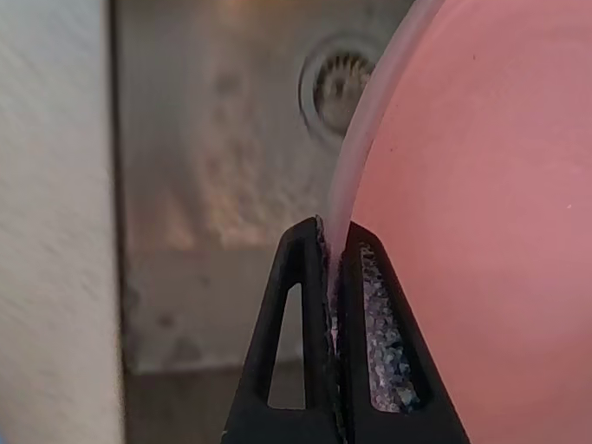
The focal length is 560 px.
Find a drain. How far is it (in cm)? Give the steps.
Location: (337, 69)
Endpoints: (310, 131), (352, 35)
Apparent span = √((352 − 310)² + (131 − 35)²) = 105 px
Physical span ≈ 10.3 cm
Depth = focal length × physical span ÷ apparent span = 560 × 10.3 ÷ 105 = 54.9 cm
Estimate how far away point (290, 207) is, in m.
0.556
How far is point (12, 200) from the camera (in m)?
0.281
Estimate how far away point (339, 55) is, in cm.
55.2
